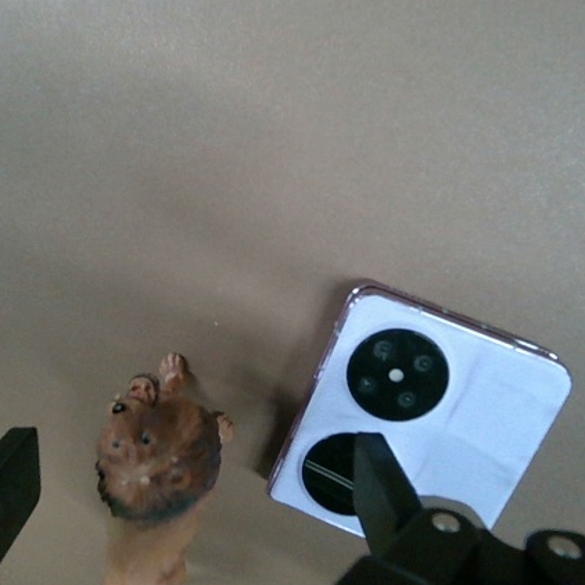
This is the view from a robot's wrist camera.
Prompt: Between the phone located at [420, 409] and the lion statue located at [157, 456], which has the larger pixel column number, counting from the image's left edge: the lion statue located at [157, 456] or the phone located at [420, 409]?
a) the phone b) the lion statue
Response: a

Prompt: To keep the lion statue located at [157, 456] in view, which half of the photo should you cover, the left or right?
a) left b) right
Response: b

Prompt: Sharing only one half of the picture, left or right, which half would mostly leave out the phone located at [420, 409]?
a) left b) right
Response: a

